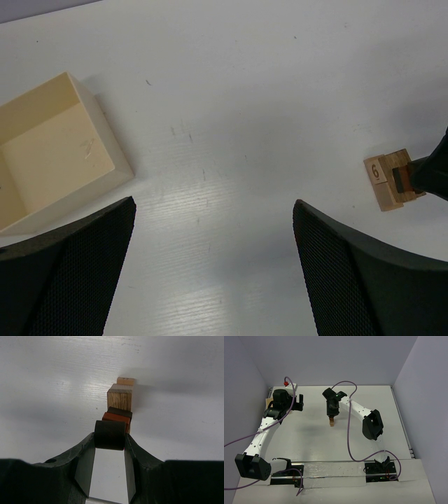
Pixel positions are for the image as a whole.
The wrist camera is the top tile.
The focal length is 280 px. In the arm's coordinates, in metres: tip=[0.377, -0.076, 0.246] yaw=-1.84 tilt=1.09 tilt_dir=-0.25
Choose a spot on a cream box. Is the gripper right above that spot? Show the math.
Cream box: at (49, 150)
Going straight down, the gripper lands at: (226, 217)
Offset right in the image ≈ -0.264 m
Offset up in the image ≈ 0.094 m
Image right, in the arm's axes = (cos(yaw), sin(yaw)) = (cos(-1.84), sin(-1.84)) = (-0.266, -0.964)
Image up, in the arm's axes = (-sin(yaw), cos(yaw)) = (0.964, -0.266)
Move = offset right · image right + offset up · image up = -0.264 · (-0.266, -0.964) + 0.094 · (0.964, -0.266) = (0.161, 0.229) m
New position = tip + move = (0.377, -0.076) + (0.161, 0.229) = (0.538, 0.153) m
Length of the move = √(0.161² + 0.229²) = 0.280 m
Lined up (within 0.02 m)? 0.280 ≥ 0.02, so no
